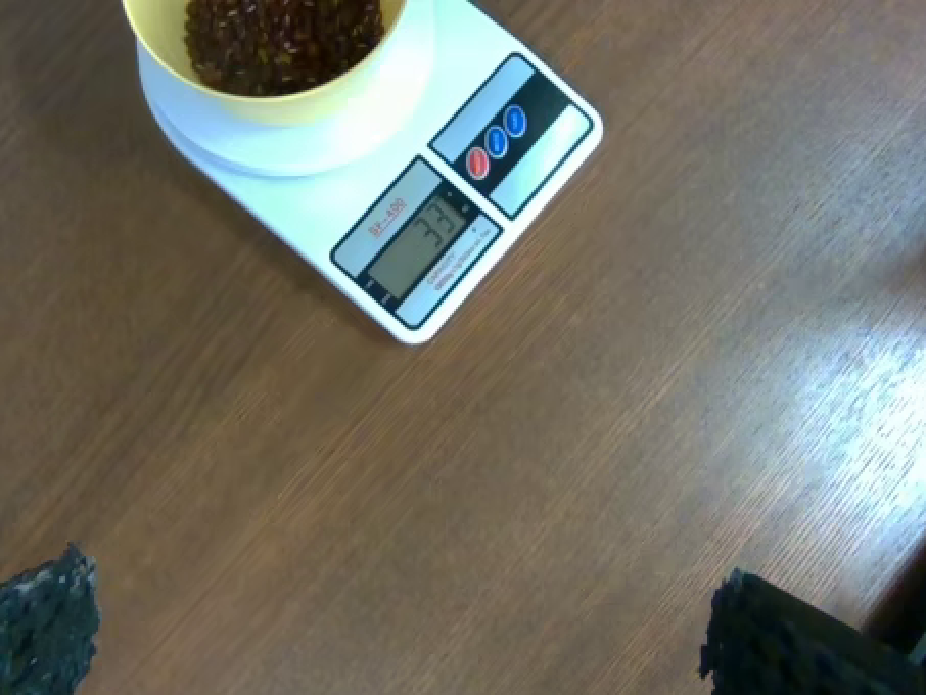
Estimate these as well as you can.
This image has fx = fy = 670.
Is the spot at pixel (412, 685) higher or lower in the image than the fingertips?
lower

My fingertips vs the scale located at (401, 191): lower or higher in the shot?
lower

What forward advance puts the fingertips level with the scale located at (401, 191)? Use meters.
0.254

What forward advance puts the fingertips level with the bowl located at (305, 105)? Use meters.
0.223

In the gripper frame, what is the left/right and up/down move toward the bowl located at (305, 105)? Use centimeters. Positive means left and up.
+4.4, +5.0

